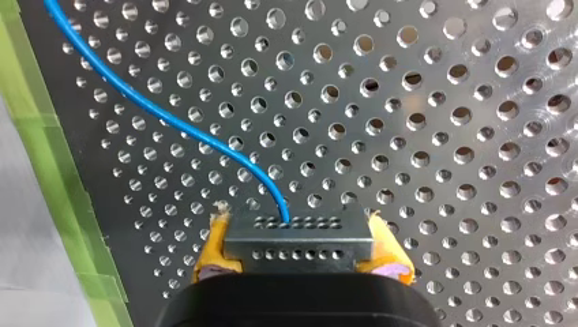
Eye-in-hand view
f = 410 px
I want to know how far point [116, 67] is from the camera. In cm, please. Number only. 23.9
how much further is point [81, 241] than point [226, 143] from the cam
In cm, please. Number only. 7.3
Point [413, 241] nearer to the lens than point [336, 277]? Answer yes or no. no
